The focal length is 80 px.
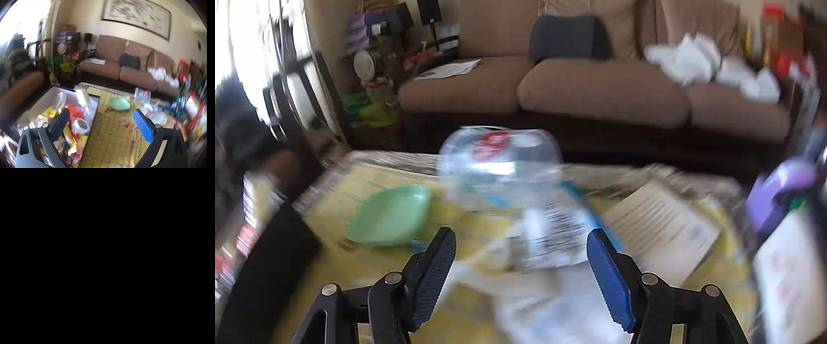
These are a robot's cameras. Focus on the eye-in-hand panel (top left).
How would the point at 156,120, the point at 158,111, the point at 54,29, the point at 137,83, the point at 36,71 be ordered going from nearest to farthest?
the point at 156,120 → the point at 158,111 → the point at 36,71 → the point at 137,83 → the point at 54,29

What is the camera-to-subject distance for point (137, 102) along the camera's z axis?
55.6 centimetres

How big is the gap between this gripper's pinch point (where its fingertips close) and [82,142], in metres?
0.180

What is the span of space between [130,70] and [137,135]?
1.048 m

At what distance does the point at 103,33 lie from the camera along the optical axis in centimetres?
152.7

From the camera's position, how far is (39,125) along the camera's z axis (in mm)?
204

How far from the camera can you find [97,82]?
1235mm

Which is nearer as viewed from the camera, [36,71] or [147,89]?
[36,71]

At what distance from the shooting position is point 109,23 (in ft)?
4.563

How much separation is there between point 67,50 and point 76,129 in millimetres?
1676

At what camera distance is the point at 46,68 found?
75.3 centimetres

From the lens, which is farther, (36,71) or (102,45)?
(102,45)

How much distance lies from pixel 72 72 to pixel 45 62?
62.4cm

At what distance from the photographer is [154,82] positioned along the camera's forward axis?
103.7cm

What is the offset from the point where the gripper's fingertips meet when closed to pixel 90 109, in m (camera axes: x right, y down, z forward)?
(-0.050, 0.069, 0.207)

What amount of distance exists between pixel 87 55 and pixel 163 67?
4.932ft

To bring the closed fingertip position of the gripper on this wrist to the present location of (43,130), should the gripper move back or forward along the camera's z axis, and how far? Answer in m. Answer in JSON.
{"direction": "back", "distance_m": 0.079}

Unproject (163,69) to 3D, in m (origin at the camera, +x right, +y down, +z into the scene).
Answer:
(1.184, -0.318, 1.182)

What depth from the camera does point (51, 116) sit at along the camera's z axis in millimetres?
250

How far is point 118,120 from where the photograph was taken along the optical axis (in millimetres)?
404

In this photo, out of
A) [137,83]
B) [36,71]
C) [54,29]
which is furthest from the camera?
[54,29]

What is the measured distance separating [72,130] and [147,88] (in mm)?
1133

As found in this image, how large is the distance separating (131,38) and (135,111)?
1.842 metres

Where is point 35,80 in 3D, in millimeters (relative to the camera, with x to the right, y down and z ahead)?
(-681, -57, 601)

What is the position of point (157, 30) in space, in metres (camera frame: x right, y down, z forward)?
(1.298, -1.302, 1.183)

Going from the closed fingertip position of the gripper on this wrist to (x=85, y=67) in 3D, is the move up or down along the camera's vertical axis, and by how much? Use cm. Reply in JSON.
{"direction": "up", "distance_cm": 31.1}

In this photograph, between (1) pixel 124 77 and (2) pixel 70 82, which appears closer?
(1) pixel 124 77
